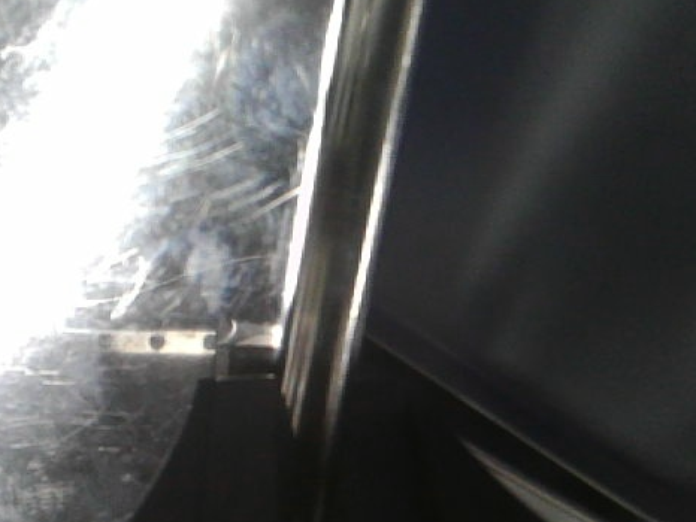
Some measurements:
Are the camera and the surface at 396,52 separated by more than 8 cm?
Yep
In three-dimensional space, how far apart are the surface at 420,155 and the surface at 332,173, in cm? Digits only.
9.4
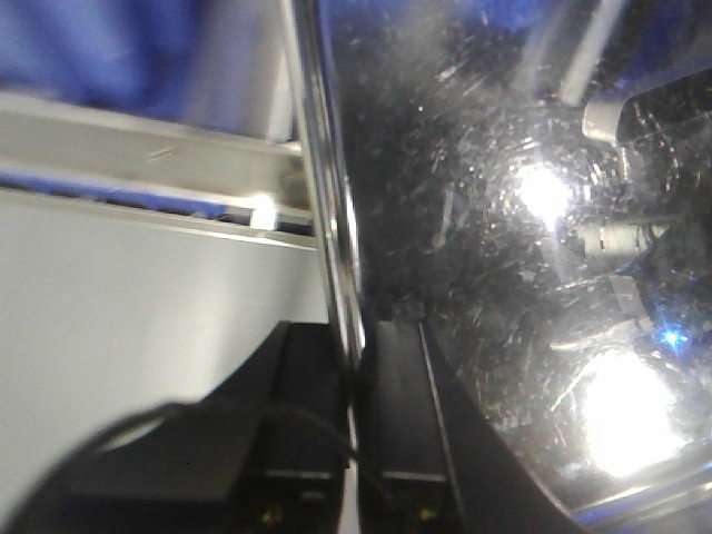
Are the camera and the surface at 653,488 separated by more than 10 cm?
Yep
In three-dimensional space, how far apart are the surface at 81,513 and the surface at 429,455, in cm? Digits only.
4.3
